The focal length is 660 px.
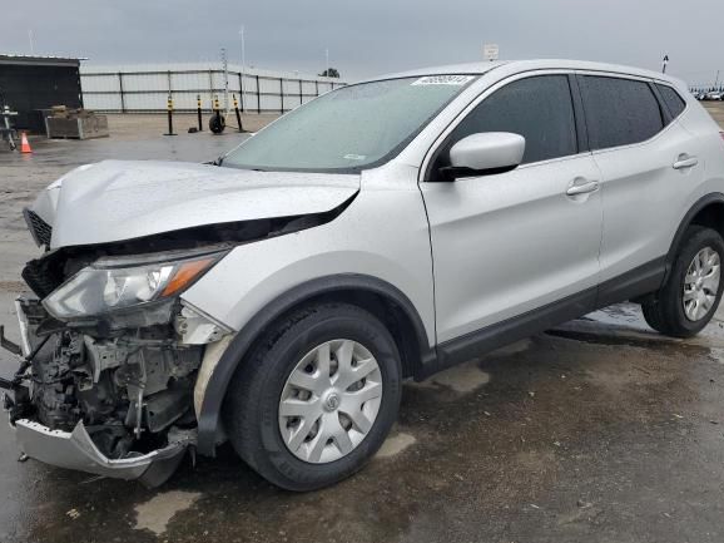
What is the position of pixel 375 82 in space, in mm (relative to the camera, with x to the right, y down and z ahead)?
(74, -1074, 3784)

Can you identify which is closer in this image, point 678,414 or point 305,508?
point 305,508

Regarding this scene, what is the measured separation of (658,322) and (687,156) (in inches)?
42.6

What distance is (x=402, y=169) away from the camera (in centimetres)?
281

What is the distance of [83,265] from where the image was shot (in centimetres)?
258

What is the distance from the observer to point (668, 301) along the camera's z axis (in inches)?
165

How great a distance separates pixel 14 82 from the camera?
2231cm

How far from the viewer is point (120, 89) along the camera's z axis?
4233 cm

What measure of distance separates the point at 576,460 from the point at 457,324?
2.65 feet

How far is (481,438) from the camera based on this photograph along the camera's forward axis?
317cm

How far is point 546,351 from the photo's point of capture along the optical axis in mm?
4277

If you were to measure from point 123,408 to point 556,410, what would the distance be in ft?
7.13

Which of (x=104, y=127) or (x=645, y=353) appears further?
(x=104, y=127)

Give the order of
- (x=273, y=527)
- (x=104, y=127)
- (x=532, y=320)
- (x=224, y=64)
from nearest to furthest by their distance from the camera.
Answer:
(x=273, y=527), (x=532, y=320), (x=104, y=127), (x=224, y=64)

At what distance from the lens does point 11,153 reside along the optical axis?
58.6ft

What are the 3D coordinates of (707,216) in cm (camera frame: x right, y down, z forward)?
(226, -36, 435)

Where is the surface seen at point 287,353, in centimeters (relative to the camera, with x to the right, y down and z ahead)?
(-27, 30, 241)

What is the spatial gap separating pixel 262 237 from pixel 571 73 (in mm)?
2167

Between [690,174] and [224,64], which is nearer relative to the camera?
[690,174]

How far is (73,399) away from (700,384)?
3283 mm

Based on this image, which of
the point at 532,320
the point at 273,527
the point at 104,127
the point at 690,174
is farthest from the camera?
the point at 104,127

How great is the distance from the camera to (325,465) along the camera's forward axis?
267cm

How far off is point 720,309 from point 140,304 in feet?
14.9
